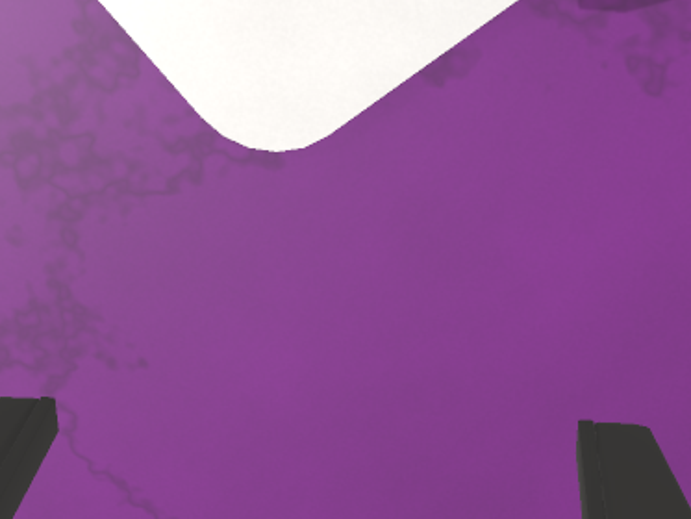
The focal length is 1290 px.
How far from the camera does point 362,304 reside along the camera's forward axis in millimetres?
239

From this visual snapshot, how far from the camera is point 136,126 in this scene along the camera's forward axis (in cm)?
22.8

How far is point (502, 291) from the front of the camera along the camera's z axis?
23.4 cm

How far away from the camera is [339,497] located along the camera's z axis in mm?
261

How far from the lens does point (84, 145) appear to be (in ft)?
0.759

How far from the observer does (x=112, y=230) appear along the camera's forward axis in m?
0.239
